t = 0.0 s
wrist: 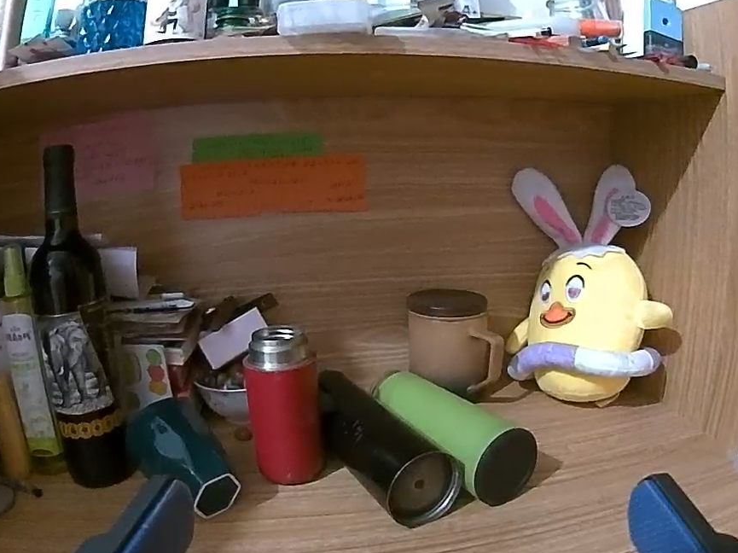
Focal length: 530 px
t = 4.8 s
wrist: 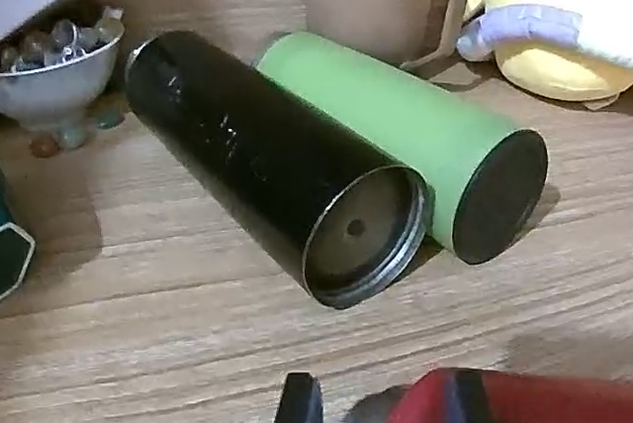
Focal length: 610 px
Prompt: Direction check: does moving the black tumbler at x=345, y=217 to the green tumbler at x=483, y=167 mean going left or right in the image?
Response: right

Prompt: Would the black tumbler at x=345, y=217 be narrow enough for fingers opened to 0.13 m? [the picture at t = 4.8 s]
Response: yep

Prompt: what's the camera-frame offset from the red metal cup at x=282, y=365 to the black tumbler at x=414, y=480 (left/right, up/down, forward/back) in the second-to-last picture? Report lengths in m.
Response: 0.104 m right, 0.083 m down, 0.029 m back

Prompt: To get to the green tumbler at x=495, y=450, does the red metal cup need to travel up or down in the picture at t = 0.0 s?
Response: down

